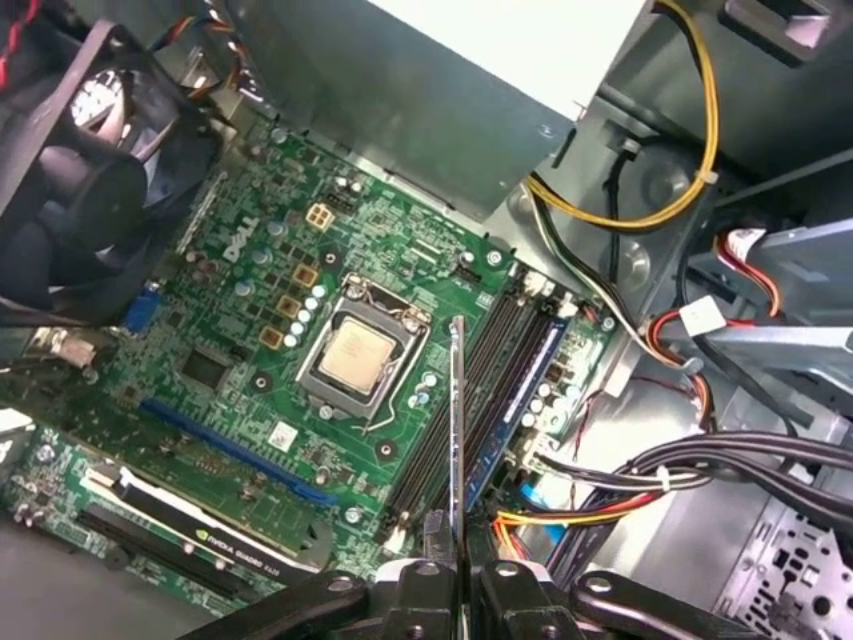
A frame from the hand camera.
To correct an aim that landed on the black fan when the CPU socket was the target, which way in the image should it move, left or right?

right

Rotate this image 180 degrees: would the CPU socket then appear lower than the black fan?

no

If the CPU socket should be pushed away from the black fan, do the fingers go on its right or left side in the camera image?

left

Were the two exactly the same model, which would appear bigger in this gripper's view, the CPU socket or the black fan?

the black fan

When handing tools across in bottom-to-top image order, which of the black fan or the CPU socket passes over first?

the CPU socket

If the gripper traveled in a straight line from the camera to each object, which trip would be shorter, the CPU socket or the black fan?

the black fan

